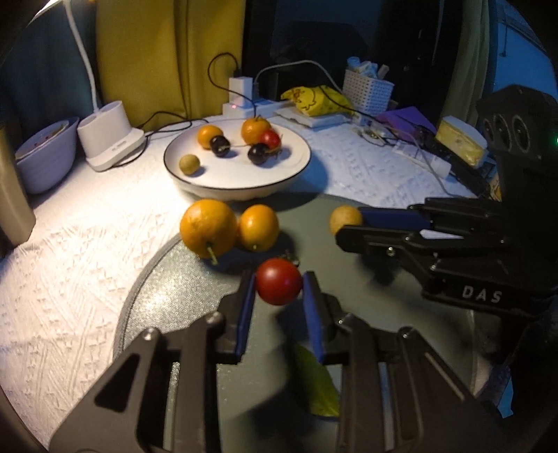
In reality, the red cherry tomato at pixel 279,281 is 2.6 cm wide.
A string stretched from the red cherry tomato at pixel 279,281 to the dark round mat at pixel 181,307 would measure 7.6 cm.
Of the pair the dark round mat at pixel 181,307 and the green leaf at pixel 319,383, the one farther out is the dark round mat.
The range from the camera to the red cherry tomato at pixel 279,281 is 11.1 cm.
